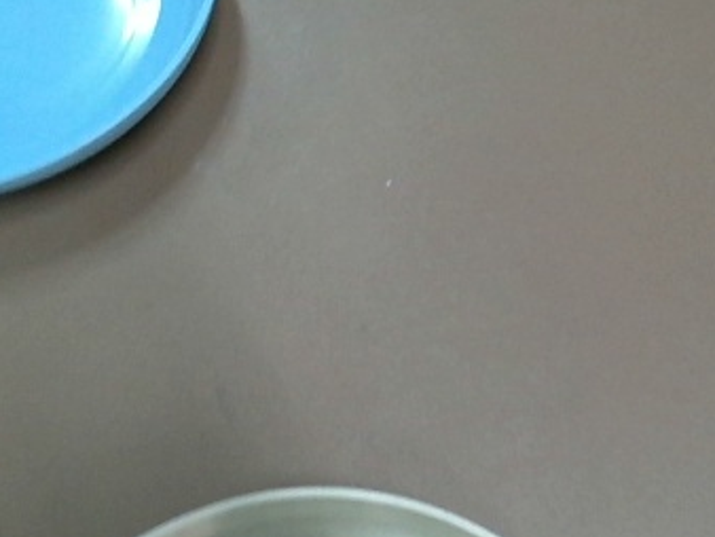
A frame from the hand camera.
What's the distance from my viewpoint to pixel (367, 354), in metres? 0.283 m
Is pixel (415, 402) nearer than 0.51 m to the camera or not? yes
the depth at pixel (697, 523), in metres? 0.249 m
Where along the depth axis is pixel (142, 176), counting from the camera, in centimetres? 32.0 cm
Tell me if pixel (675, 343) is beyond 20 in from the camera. no
